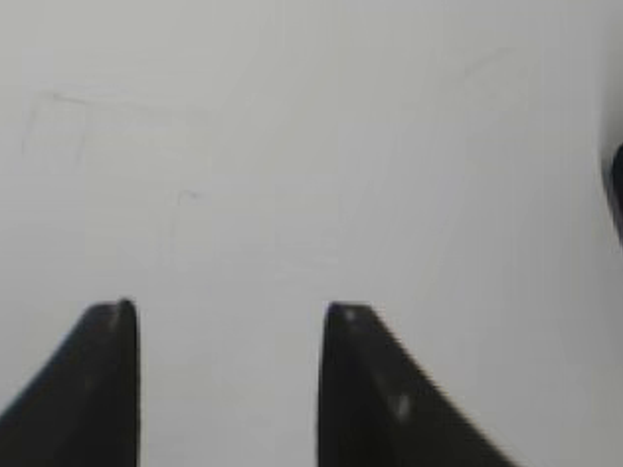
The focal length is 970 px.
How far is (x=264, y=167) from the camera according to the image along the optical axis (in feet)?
1.447

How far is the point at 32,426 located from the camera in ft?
0.288

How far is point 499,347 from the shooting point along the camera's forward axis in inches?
16.77

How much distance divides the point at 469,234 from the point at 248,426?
0.483 feet

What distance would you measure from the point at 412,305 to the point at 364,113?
0.106 m

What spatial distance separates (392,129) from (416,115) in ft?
0.062

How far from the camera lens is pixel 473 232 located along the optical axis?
1.499 ft

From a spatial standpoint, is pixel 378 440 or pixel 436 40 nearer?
pixel 378 440

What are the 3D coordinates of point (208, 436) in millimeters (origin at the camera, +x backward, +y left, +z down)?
(-362, 38, 73)

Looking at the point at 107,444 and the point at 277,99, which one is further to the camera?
the point at 277,99

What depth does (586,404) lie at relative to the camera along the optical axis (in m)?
0.426

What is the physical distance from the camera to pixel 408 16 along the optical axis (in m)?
0.534

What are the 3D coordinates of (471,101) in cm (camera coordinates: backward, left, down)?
(-50.9, -8.3, -6.8)

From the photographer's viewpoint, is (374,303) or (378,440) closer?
(378,440)

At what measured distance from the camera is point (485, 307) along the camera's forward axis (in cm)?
43.5

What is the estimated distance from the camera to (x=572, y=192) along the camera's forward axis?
49.1 centimetres

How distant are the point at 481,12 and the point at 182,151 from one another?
21.7 centimetres

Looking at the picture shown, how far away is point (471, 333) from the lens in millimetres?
425

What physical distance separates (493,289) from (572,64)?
17.4cm

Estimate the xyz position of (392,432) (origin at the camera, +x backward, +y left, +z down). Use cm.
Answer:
(-9.1, -0.7, 1.7)

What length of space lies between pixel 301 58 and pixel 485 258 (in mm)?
135
